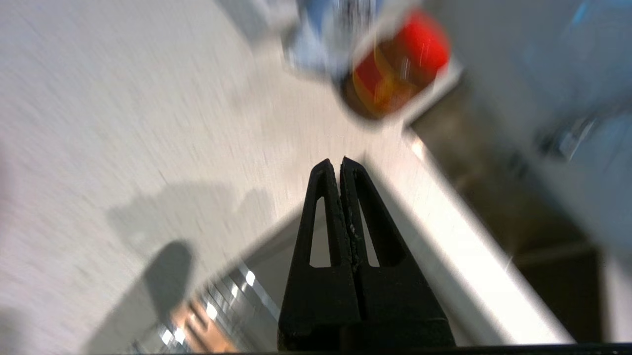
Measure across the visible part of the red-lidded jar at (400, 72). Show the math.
Physical size: about 7.1 cm
Endpoints: (375, 46), (419, 92)
Size in the image = sqrt((419 - 375)^2 + (92 - 46)^2) = 64 px
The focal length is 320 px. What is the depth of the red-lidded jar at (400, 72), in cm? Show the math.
Depth = focal length * physical size / size in the image = 320 * 7.1 / 64 = 35.5 cm
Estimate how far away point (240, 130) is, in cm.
30.3
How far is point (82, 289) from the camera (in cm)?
18.8
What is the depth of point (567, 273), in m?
0.679
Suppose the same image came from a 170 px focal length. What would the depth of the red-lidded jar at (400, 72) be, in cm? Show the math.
Depth = focal length * physical size / size in the image = 170 * 7.1 / 64 = 18.9 cm
